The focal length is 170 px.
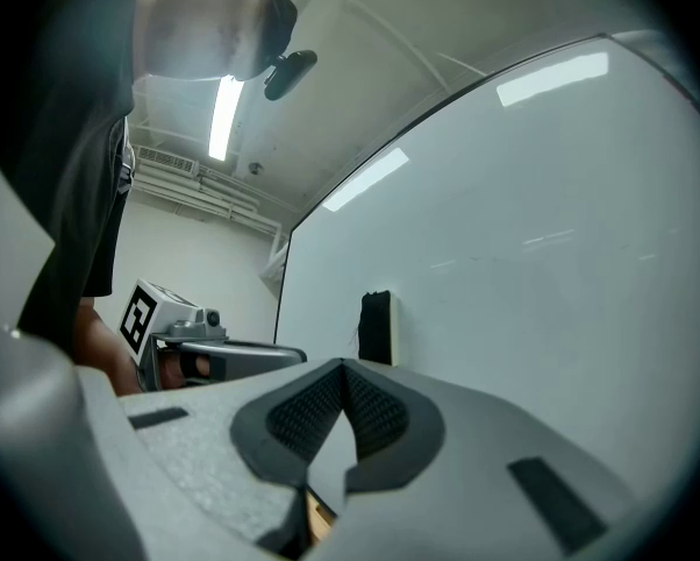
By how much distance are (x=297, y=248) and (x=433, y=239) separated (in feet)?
1.866

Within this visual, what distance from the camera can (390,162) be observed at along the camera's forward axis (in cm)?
36.3

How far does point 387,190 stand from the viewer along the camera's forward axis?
1.139 feet

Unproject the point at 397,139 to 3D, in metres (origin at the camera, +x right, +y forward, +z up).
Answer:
(0.118, 0.361, 0.356)

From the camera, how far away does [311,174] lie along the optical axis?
2.093 metres

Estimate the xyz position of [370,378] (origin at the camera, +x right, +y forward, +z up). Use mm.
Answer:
(10, 82, -49)

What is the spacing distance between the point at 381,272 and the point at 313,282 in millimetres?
256

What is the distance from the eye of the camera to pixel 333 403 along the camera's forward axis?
9.4 cm

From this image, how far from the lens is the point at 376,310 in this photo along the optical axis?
0.259 m

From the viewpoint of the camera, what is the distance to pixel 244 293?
91.59 inches

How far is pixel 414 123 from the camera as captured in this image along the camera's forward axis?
1.057 ft

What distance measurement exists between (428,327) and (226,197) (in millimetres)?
2895

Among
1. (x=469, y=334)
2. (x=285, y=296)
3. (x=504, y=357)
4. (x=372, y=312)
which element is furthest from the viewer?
(x=285, y=296)

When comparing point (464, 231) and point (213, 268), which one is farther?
point (213, 268)

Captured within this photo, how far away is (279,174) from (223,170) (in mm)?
856

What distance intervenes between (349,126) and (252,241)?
211.1 centimetres

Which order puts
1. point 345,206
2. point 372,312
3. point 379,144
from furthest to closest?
point 379,144, point 345,206, point 372,312

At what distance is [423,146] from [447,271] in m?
0.275

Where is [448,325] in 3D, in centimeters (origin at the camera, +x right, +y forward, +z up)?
(12.1, 19.7, -5.6)

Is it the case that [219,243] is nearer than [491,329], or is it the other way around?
[491,329]

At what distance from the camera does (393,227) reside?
0.310 meters

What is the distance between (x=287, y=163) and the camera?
1.929 meters
